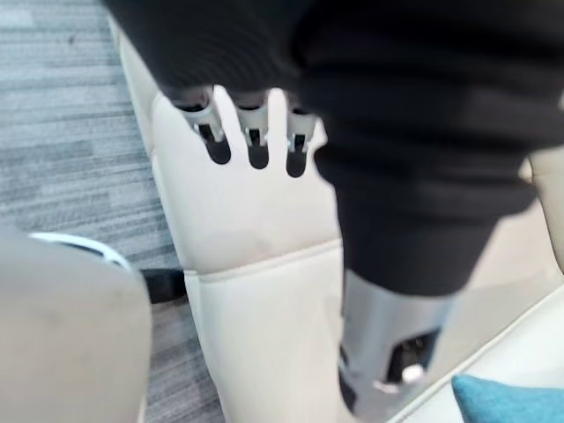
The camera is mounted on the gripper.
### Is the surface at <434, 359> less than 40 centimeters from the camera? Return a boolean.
True

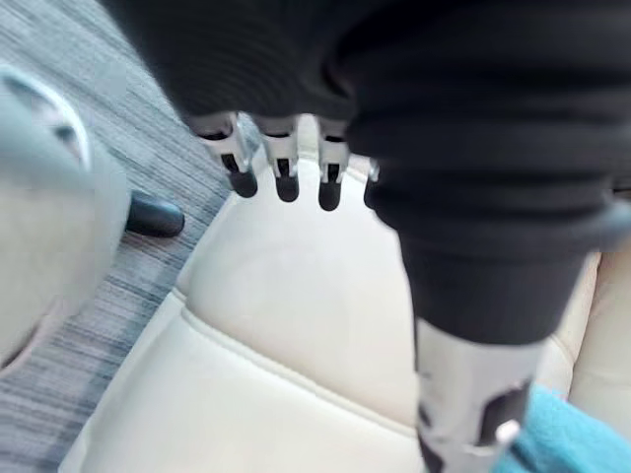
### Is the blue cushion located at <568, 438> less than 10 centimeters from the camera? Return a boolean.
False

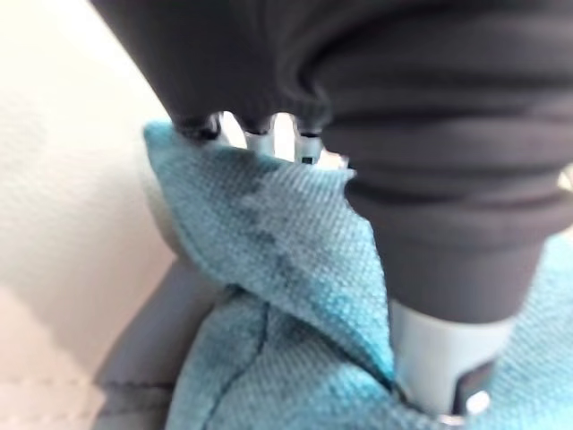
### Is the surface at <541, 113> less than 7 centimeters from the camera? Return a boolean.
True

